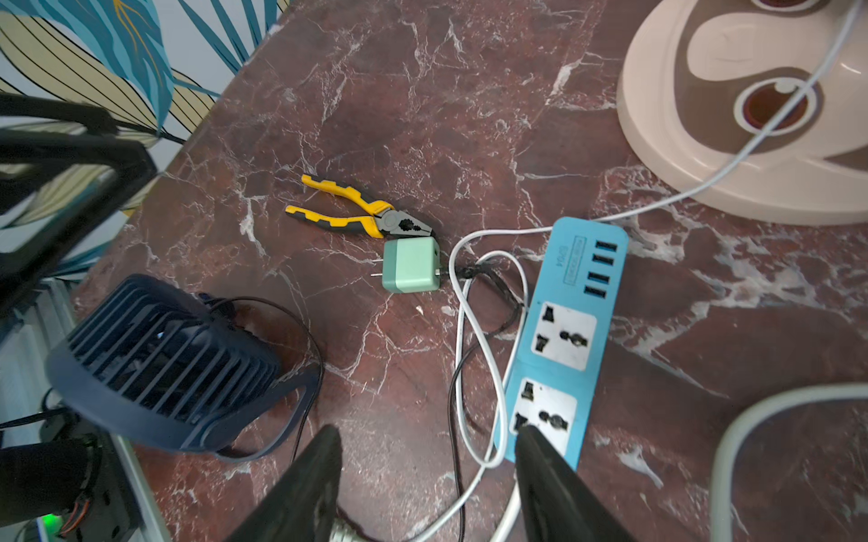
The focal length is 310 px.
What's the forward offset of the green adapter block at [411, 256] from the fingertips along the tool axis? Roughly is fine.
17 cm
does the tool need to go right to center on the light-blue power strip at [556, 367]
Yes
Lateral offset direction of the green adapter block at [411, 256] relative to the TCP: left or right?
Left
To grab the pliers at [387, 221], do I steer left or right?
Left
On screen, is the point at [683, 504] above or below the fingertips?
Below
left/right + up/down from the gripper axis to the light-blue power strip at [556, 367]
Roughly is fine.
Right by 8 cm; down by 5 cm
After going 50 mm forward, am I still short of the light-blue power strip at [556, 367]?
Yes
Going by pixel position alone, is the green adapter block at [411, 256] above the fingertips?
Yes
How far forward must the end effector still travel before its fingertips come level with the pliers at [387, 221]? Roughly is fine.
21 cm
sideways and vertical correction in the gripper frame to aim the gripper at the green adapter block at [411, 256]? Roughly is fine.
Left by 1 cm; down by 2 cm
